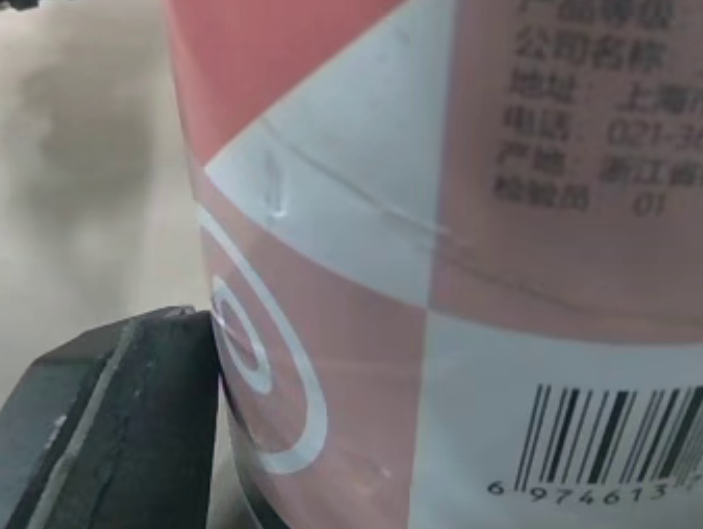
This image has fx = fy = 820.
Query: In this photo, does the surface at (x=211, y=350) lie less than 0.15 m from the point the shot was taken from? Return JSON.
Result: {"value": true}
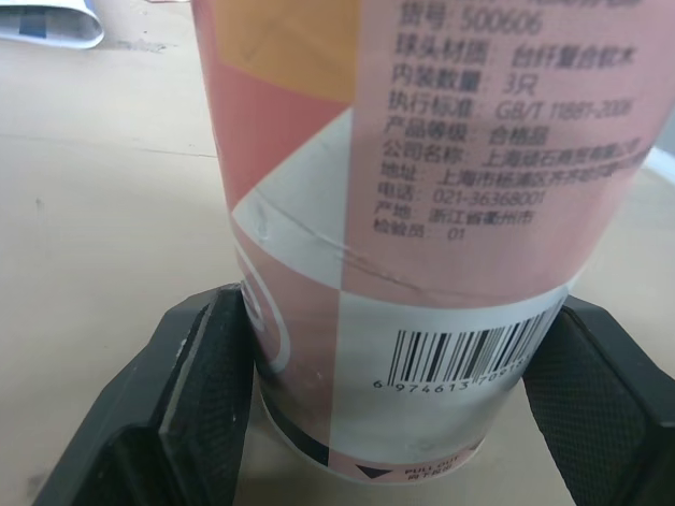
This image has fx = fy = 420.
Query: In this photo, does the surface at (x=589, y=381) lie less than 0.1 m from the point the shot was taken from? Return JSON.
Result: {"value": true}
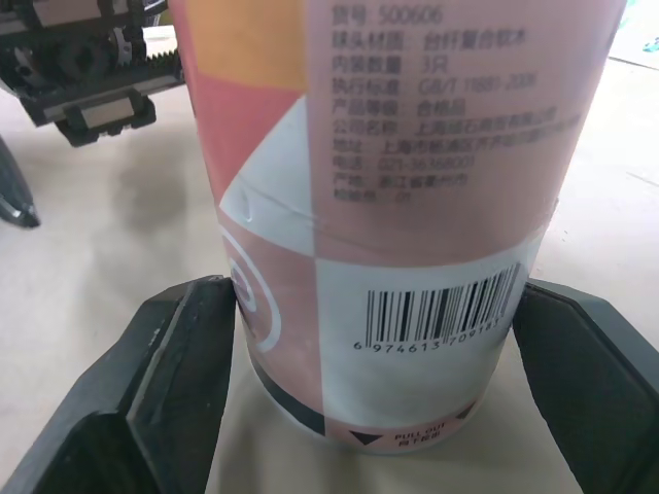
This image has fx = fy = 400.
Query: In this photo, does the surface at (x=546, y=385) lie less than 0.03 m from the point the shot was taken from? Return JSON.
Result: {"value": false}
